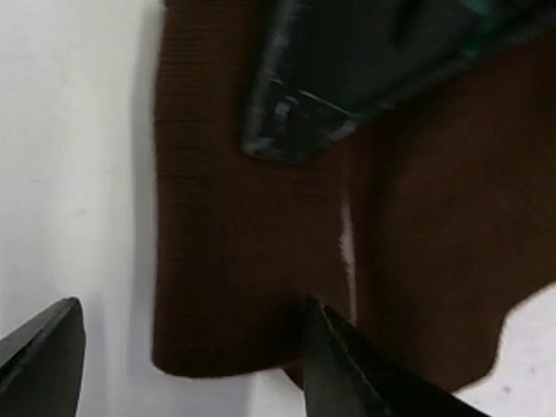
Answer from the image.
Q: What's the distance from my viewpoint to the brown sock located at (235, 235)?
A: around 15.1 cm
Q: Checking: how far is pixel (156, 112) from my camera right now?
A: around 14.5 cm
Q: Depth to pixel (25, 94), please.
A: around 14.9 cm
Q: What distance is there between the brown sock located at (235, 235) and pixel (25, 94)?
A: around 5.6 cm
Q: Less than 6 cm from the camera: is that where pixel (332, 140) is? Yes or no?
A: no
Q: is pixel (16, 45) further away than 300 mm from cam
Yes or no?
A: no
